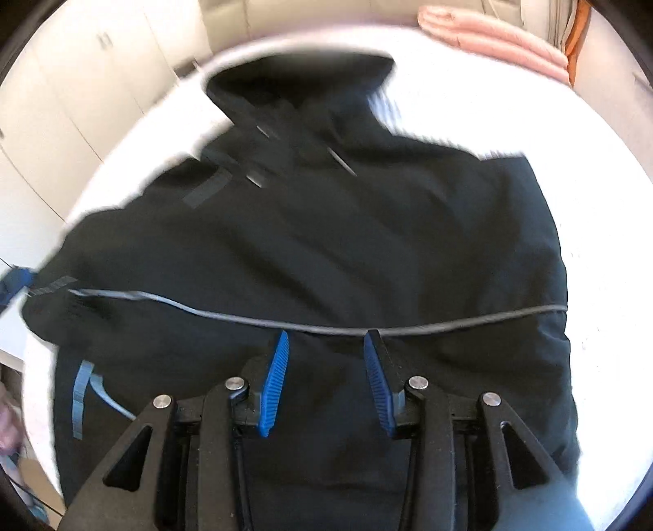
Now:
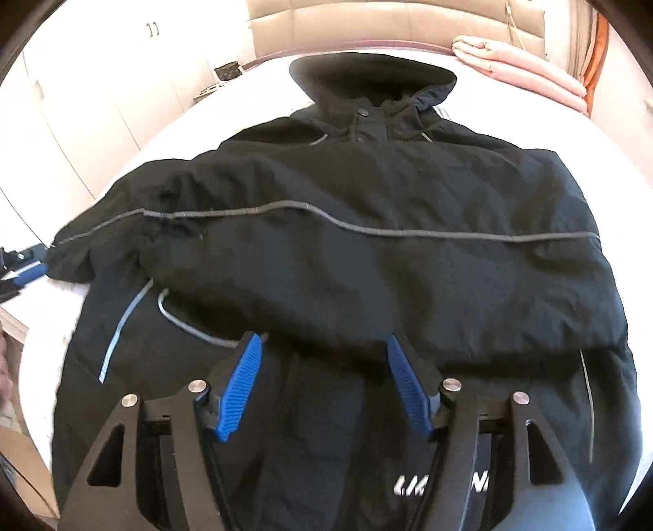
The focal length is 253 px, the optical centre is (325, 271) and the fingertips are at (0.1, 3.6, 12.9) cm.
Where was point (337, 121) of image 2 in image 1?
[238, 148]
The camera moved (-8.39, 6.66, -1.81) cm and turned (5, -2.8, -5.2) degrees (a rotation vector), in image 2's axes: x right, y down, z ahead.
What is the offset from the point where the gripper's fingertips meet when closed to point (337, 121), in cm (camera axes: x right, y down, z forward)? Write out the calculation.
In image 1: (238, 148)
Lens distortion: too large to triangulate
Depth: about 26.8 cm
Right of the camera: about 1.5 cm
Down from the camera: about -18.2 cm
Offset = (right, down, depth) - fingertips = (1.5, -18.2, 26.8) - (0.1, 3.6, 12.9) = (1.4, -21.8, 13.9) cm
Would the fingertips close on that exact spot? no
